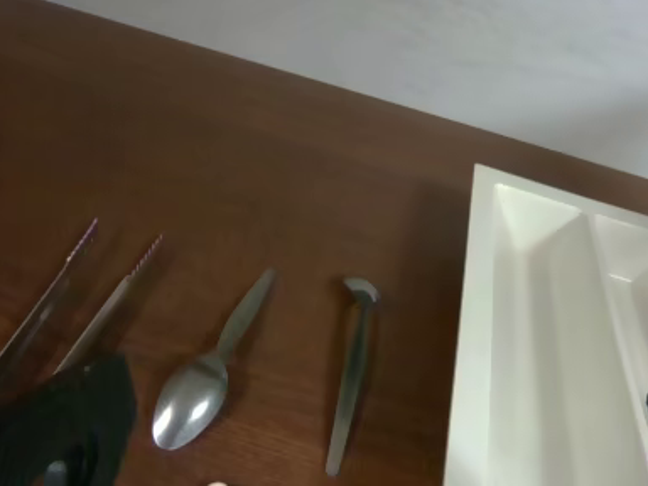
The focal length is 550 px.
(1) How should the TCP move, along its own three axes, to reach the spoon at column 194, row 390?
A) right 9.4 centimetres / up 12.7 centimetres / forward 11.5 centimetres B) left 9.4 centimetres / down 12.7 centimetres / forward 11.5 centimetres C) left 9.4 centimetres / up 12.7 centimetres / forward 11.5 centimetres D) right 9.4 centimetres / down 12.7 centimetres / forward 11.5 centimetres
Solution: B) left 9.4 centimetres / down 12.7 centimetres / forward 11.5 centimetres
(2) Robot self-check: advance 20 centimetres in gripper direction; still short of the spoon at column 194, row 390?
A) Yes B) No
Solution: B) No
